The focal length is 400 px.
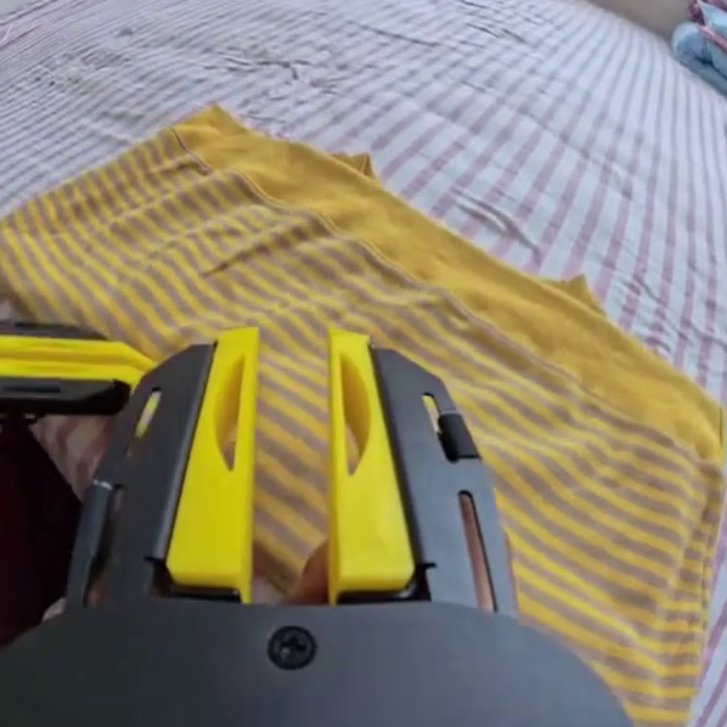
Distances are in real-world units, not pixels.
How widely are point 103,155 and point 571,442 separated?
0.808 metres

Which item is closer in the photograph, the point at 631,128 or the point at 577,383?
the point at 577,383

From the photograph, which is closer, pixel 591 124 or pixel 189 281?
pixel 189 281

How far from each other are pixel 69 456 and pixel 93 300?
17.3cm

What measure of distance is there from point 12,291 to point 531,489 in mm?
598

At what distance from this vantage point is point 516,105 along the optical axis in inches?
28.14

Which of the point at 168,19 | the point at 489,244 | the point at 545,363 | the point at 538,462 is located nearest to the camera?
the point at 538,462

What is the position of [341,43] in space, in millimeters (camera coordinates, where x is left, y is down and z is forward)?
(22, -784, 800)

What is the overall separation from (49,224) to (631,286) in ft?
2.719

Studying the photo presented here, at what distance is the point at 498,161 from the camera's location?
0.612 meters

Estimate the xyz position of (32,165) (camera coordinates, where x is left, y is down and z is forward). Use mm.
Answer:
(598, -363, 511)

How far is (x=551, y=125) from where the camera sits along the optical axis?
0.694 metres

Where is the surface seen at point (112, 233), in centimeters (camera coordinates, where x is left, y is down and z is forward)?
(31.6, -16.6, 42.6)

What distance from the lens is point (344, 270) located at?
445 millimetres

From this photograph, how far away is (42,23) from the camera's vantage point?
2.748 feet

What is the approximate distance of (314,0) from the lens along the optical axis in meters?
0.949

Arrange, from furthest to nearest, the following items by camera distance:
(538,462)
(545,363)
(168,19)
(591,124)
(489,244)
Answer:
(168,19) > (591,124) > (489,244) > (545,363) > (538,462)

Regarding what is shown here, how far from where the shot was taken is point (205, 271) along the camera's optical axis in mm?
414

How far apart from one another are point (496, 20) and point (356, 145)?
957mm

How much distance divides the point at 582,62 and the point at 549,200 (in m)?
0.788

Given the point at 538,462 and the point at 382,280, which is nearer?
the point at 538,462

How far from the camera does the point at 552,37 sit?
966 millimetres

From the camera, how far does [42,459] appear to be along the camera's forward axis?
448 millimetres
